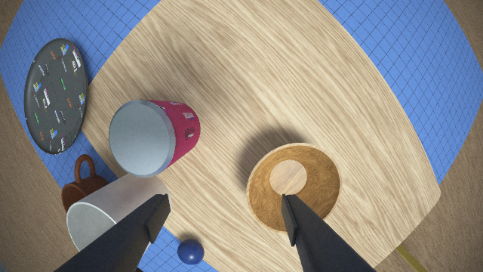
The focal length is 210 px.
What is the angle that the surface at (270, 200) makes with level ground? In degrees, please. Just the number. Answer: 57
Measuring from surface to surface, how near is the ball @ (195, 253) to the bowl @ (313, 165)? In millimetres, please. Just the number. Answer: 115
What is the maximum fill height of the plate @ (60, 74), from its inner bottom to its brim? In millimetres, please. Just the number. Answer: 22
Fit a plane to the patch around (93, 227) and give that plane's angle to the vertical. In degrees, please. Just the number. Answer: 1
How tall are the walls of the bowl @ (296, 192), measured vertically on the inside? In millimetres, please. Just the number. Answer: 50
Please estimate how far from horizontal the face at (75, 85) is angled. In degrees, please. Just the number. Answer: 0
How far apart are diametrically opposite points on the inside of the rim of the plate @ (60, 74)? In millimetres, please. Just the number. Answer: 212
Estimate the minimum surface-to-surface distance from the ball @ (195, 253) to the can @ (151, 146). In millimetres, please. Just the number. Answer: 132
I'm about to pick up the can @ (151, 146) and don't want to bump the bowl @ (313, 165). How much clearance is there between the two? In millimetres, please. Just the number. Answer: 76
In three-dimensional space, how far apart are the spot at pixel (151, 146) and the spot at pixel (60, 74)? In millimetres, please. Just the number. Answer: 301
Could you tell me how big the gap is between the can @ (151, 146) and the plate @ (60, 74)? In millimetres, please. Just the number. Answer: 119
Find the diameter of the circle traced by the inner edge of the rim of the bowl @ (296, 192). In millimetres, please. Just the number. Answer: 110
